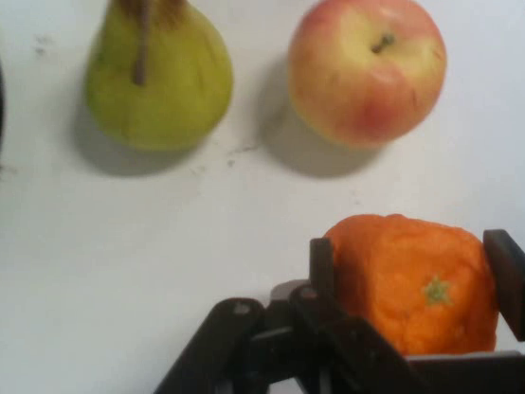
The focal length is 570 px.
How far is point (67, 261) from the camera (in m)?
0.286
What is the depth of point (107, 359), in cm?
27.6
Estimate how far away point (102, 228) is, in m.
0.294
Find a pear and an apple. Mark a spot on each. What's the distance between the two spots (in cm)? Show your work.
Pear: pixel (155, 63), depth ≈ 24.9 cm
Apple: pixel (366, 65), depth ≈ 26.3 cm
Offset in the image plane ≈ 9.3 cm
Depth offset = 26.3 - 24.9 = 1.4 cm
Distance = sqrt(offset in the image plane^2 + depth offset^2) = sqrt(9.3^2 + 1.4^2) = 9.4 cm
